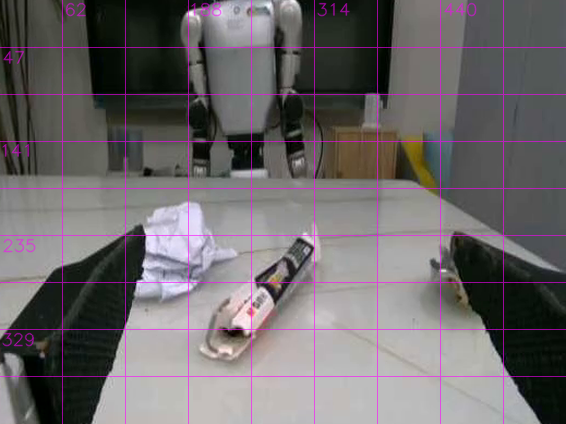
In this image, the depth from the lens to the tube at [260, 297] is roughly 31 centimetres.
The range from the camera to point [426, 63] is 234 centimetres.
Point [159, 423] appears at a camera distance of 21 centimetres.
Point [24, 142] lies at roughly 232 centimetres from the camera.
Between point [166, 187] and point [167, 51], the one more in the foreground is point [166, 187].
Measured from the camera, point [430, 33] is 231 centimetres away.
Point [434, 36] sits 231 centimetres from the camera.
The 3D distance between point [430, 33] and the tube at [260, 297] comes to 239 centimetres.
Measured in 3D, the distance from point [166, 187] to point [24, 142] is 214 centimetres.
